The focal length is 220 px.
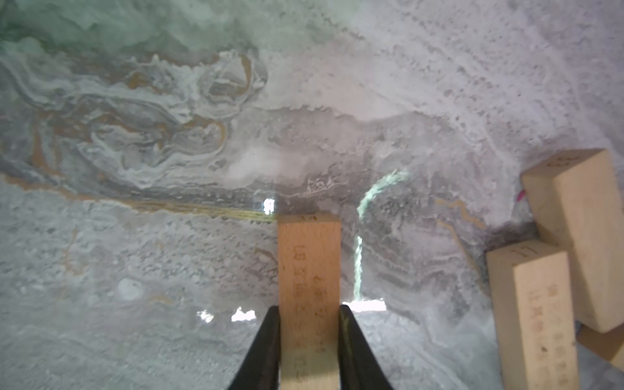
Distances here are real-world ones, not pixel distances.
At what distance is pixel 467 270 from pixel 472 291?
0.01 m

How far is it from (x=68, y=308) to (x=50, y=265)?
0.02 meters

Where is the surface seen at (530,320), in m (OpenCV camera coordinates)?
(0.098, 0.054, 0.097)

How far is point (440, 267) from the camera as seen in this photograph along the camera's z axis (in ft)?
0.35

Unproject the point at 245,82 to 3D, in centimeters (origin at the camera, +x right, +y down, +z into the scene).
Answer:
(-2.6, -4.2, 9.1)

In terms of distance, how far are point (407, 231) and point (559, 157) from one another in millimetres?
74

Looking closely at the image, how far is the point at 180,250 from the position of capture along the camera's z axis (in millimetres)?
96

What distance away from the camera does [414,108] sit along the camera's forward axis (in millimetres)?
96

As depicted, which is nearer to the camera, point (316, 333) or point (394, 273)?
point (316, 333)

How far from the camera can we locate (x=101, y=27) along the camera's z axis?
8.5 centimetres

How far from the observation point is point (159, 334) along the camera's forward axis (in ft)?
0.33

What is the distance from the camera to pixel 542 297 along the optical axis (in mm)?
96

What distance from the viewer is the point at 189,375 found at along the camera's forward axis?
103 mm

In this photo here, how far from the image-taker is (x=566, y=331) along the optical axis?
9.9 centimetres

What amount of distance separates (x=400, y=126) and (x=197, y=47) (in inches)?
3.55

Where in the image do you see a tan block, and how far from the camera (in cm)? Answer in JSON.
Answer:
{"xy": [309, 267], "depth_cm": 8.2}
